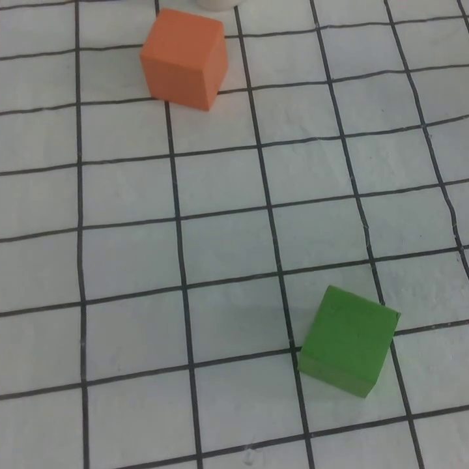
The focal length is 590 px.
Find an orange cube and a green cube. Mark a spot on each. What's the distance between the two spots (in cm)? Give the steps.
Orange cube: pixel (183, 51), depth ≈ 31.4 cm
Green cube: pixel (354, 326), depth ≈ 25.4 cm
Offset across the image ≈ 16.3 cm
Depth offset = 31.4 − 25.4 = 6.0 cm
Straight-line distance = √(offset across the image² + depth offset²) = √(16.3² + 6.0²) = 17.4 cm
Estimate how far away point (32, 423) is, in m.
0.26
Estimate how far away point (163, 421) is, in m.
0.27
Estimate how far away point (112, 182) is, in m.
0.32
